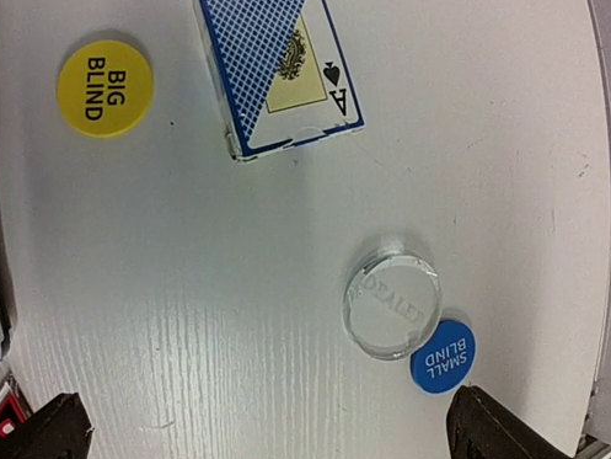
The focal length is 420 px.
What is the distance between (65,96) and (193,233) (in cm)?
9.5

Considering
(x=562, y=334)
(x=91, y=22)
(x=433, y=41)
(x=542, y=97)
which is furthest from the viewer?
(x=562, y=334)

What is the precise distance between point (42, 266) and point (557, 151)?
13.89 inches

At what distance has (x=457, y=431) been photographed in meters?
0.09

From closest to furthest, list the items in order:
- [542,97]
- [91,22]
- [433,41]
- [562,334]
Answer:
[91,22], [433,41], [542,97], [562,334]

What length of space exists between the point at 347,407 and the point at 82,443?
0.18 m

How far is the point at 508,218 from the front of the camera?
272 mm

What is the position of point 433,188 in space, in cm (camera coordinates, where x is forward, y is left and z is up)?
(25.0, -7.8, 2.4)

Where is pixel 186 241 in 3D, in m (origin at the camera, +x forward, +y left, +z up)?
(0.206, 0.060, -0.006)

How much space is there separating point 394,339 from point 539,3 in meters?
0.29

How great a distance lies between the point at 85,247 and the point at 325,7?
0.17m

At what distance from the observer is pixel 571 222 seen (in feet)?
0.97

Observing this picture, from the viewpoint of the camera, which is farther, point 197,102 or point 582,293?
point 582,293

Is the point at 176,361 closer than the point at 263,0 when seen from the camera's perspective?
No

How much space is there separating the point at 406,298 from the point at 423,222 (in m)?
0.05

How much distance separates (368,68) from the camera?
0.23m

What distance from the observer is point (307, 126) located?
7.85 inches

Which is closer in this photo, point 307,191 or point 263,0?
point 263,0

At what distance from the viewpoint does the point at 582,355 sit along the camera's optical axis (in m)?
0.32

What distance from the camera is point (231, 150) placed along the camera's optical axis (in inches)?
8.26

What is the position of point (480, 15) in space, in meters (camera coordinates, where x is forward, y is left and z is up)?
(0.256, -0.127, 0.148)

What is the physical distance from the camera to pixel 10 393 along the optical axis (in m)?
0.17

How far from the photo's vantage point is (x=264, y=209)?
0.22 m
